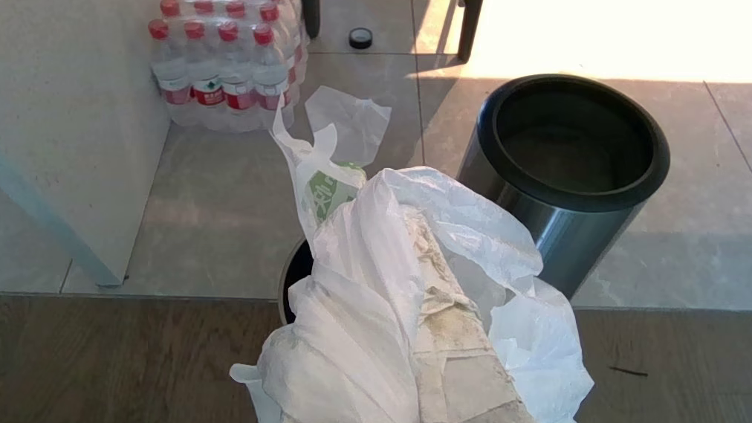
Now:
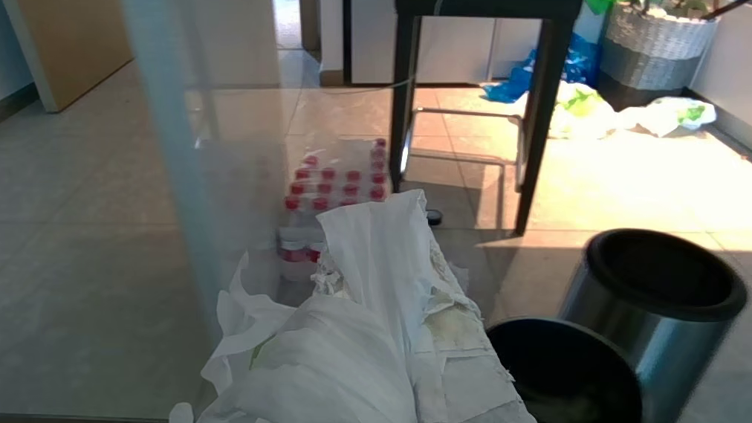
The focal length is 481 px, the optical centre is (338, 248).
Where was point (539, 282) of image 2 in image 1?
[471, 124]
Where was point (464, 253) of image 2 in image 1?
[391, 87]
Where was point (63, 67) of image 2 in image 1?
out of view
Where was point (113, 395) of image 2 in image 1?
out of view
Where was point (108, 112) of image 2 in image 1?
out of view
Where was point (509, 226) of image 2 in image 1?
[451, 50]
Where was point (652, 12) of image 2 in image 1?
out of view
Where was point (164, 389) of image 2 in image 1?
[32, 258]
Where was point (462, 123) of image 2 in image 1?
out of view
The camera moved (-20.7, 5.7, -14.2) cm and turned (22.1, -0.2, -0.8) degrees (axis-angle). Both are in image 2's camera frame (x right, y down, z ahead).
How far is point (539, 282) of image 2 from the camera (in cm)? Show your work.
Same point in image 1: (471, 124)
Lens distortion: small
Corrected for the turn = (471, 124) rotated by (-22.1, 0.2, 0.8) degrees = (470, 314)
Parallax in x = 470 − 539 = -69 px
Pixels from centre = 470 − 338 = 132 px
Depth = (focal length × move right − pixels from centre × move ahead) ÷ parallax = (481 × (-20.7) − 132 × (-14.2)) ÷ (-69) = (-9956.7 − (-1874.4)) ÷ (-69) = -8082.3 ÷ (-69) = 117.1 cm
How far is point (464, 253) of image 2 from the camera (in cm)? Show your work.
Same point in image 1: (391, 87)
Lens distortion: small
Corrected for the turn = (391, 87) rotated by (-22.1, 0.2, 0.8) degrees = (391, 279)
Parallax in x = 391 − 464 = -73 px
Pixels from centre = 391 − 338 = 53 px
Depth = (focal length × move right − pixels from centre × move ahead) ÷ parallax = (481 × (-20.7) − 53 × (-14.2)) ÷ (-73) = (-9956.7 − (-752.6)) ÷ (-73) = -9204.1 ÷ (-73) = 126.1 cm
